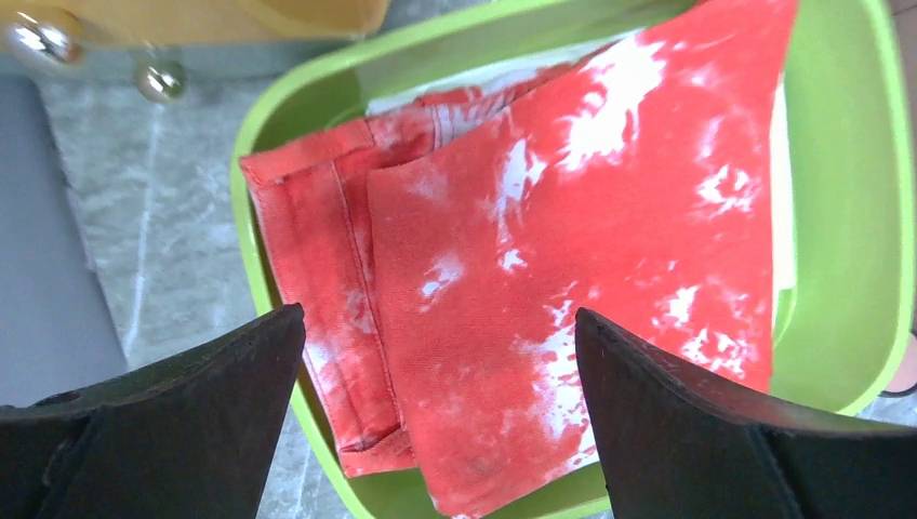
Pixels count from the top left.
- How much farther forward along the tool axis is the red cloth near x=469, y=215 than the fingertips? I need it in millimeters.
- 76 millimeters
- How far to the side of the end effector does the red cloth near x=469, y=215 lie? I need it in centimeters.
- 1.1 centimeters right
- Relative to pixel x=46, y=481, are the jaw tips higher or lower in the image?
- higher
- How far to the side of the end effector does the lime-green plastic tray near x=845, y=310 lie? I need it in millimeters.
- 260 millimeters right
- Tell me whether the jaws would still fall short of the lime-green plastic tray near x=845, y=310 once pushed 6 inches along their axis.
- no
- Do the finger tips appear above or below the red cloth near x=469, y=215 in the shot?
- below
